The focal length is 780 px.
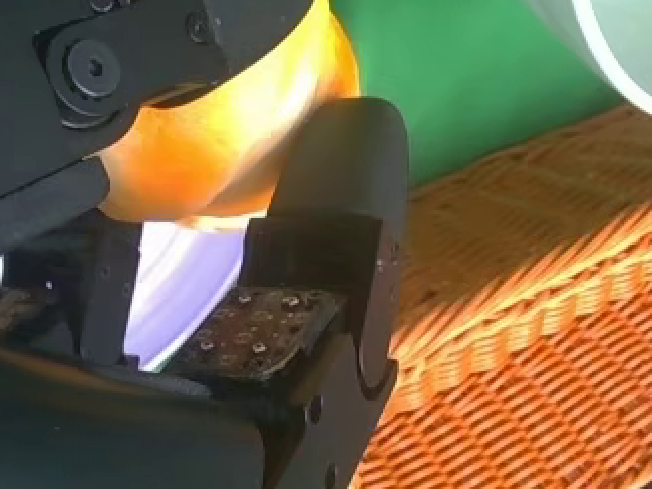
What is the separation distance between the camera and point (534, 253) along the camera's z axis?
23.3 cm

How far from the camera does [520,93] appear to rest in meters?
0.31

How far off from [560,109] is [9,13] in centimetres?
26.9

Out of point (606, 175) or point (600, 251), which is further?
point (606, 175)

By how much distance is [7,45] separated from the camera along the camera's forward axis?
0.314 ft

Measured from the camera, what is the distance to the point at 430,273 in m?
0.24

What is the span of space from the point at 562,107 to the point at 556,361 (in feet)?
0.48

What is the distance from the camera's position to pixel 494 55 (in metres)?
0.29

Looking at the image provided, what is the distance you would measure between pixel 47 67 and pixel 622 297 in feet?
1.29

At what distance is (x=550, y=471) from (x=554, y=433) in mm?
20

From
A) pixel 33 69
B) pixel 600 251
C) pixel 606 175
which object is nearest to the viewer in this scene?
pixel 33 69

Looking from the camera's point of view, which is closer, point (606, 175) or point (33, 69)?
point (33, 69)

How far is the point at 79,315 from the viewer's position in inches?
6.00

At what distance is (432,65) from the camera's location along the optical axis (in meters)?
0.27

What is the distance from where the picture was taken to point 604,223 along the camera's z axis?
0.24 meters

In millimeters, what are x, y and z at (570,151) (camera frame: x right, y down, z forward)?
(95, -37, 310)

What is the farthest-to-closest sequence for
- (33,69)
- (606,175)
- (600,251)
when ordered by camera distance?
(606,175)
(600,251)
(33,69)

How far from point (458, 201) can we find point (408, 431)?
13.5 centimetres

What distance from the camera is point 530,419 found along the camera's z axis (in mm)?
390

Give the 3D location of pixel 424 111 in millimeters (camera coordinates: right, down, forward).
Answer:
(35, -48, 283)

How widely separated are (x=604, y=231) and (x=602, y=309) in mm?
210

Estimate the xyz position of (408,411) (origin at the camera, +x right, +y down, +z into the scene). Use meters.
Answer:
(0.039, 0.080, 0.379)
